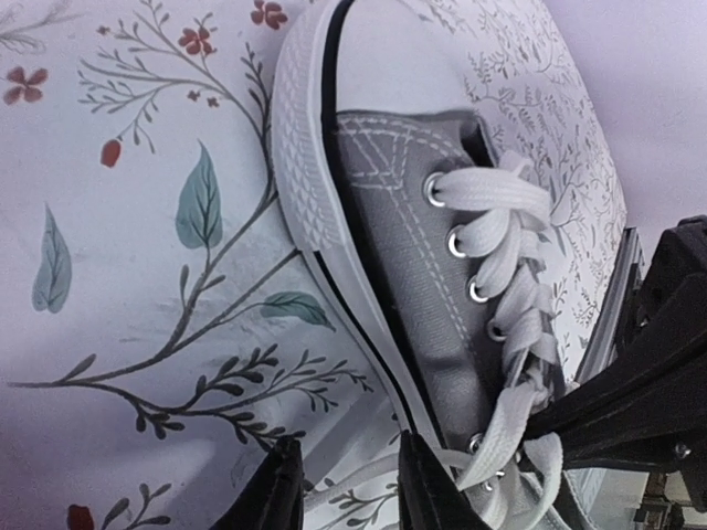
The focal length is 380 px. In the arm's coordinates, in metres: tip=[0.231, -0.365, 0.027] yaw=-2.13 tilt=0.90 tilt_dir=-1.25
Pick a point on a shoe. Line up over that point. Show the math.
Shoe: pixel (418, 223)
Going straight down, the gripper lands at: (307, 433)
Offset right in the image: about 0.005 m
Offset up in the image: about 0.060 m
Image right, in the arm's axes = (cos(yaw), sin(yaw)) = (cos(-2.13), sin(-2.13)) = (-0.531, -0.848)
Image up, in the arm's axes = (-sin(yaw), cos(yaw)) = (0.848, -0.531)
Move = offset right * image right + offset up * image up = 0.005 * (-0.531, -0.848) + 0.060 * (0.848, -0.531) = (0.048, -0.036) m
Target = tip + move = (0.231, -0.365) + (0.048, -0.036) = (0.279, -0.401) m
Distance to move = sqrt(0.048^2 + (-0.036)^2) = 0.060 m
Lined up before the move (within 0.02 m)? 0.060 >= 0.02, so no
